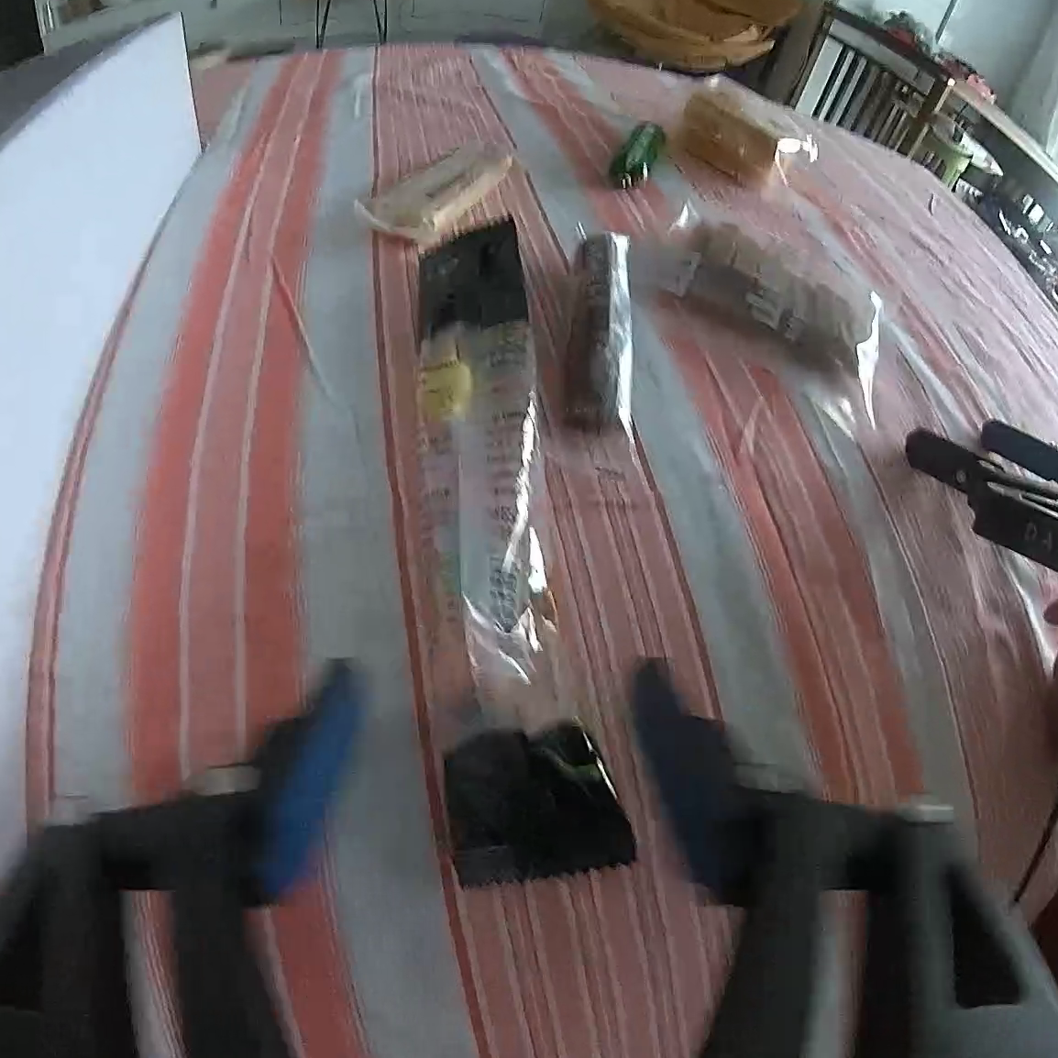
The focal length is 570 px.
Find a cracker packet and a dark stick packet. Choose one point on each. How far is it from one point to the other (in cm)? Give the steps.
Cracker packet: at (439, 192), depth ~ 22.4 cm
Dark stick packet: at (600, 335), depth ~ 19.2 cm
Gap across the image ~ 10.3 cm
Depth gap = 22.4 - 19.2 = 3.2 cm
Straight-line distance = sqrt(gap across the image**2 + depth gap**2) = sqrt(10.3**2 + 3.2**2) = 10.8 cm
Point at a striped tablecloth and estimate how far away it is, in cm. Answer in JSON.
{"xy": [760, 628], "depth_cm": 16.1}
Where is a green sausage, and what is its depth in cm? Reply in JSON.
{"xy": [638, 151], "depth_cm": 26.7}
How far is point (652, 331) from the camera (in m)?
0.216
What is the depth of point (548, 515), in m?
0.171
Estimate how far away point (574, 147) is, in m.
0.294
